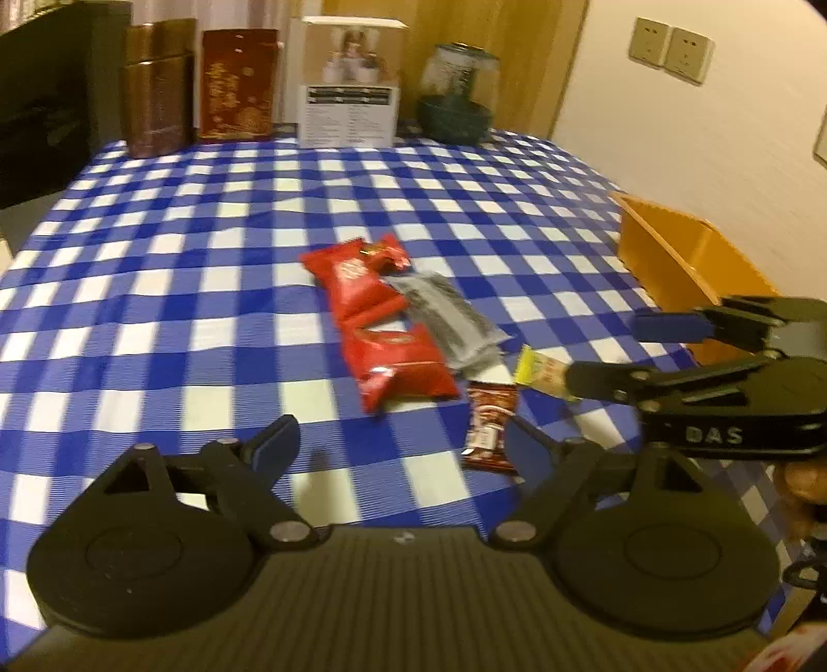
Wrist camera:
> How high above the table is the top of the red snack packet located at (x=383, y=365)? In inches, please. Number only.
1.1
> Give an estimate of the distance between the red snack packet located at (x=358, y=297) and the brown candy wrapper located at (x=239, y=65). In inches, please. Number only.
15.9
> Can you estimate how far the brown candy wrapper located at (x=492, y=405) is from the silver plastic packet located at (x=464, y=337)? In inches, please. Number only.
1.8
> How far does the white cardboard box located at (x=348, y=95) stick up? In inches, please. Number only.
6.9
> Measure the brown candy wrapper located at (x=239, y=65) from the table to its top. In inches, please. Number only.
6.2
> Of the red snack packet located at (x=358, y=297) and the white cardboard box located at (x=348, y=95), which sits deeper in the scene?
white cardboard box
